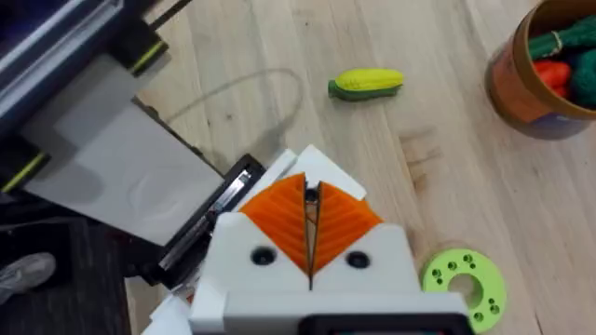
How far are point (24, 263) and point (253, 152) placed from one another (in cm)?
127.7

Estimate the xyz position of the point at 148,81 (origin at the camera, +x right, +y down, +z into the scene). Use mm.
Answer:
(-69, -36, 152)

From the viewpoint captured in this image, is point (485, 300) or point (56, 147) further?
point (485, 300)

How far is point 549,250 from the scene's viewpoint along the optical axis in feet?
1.30

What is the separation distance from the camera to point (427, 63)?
439mm

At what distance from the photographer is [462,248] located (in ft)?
1.29

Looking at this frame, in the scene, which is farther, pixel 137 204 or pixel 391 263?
pixel 137 204

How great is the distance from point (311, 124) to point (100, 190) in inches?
11.58

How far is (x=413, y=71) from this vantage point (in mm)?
438

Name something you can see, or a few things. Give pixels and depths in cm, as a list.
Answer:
- small yellow-green oblong toy vegetable (366,84): 40.5 cm
- small round orange bucket (521,88): 35.7 cm

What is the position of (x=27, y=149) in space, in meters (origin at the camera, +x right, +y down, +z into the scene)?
(-0.102, -0.005, 0.126)

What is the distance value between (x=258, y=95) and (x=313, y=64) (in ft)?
0.27

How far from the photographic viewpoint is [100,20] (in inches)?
4.72

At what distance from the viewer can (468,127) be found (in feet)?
1.39

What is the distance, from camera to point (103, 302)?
1.24m

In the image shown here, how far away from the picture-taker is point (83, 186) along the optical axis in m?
0.16

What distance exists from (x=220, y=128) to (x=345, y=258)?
1.087 ft

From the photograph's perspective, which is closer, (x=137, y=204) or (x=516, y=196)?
(x=137, y=204)
